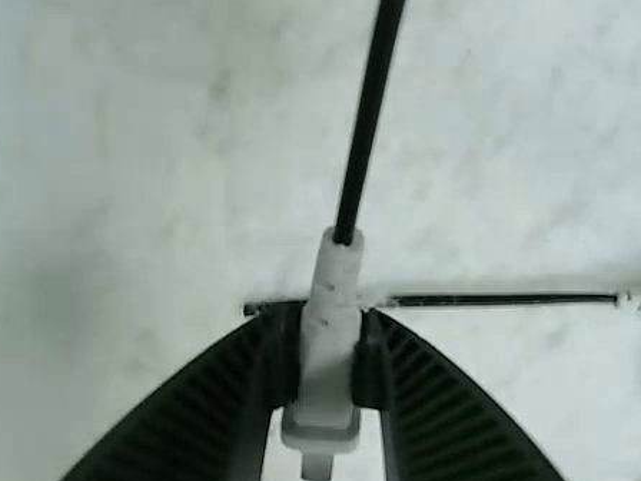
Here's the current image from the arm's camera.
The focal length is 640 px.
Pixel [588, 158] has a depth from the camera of 22.0 cm.
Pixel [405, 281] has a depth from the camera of 22.4 cm.
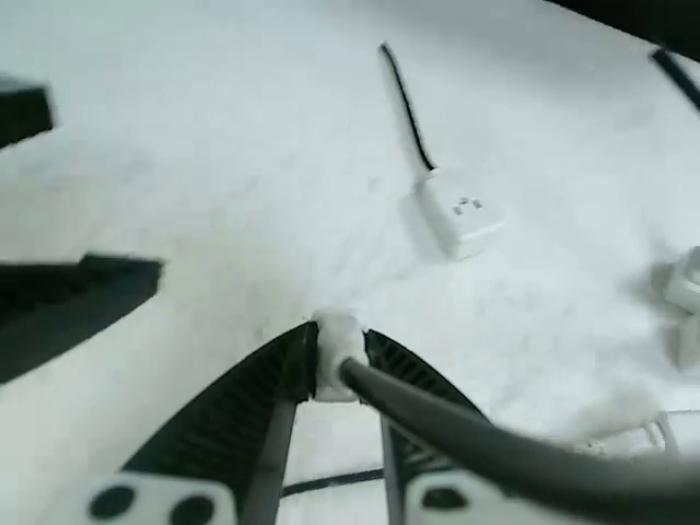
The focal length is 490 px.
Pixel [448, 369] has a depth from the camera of 24.1 cm.
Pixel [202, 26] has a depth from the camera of 34.6 cm.
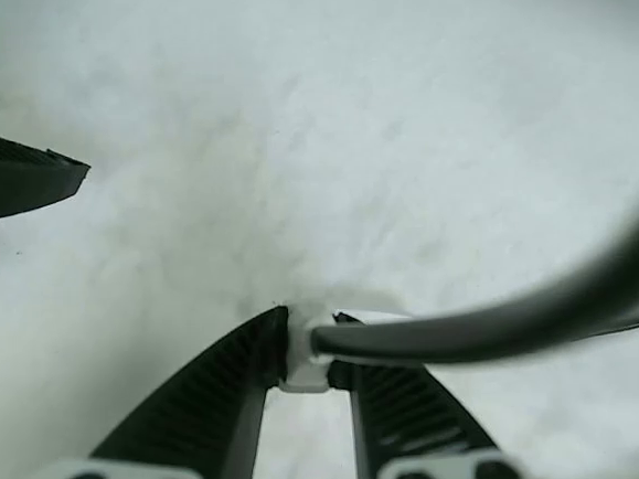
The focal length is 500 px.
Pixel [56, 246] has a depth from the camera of 20.9 cm.
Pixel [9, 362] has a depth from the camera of 19.2 cm.
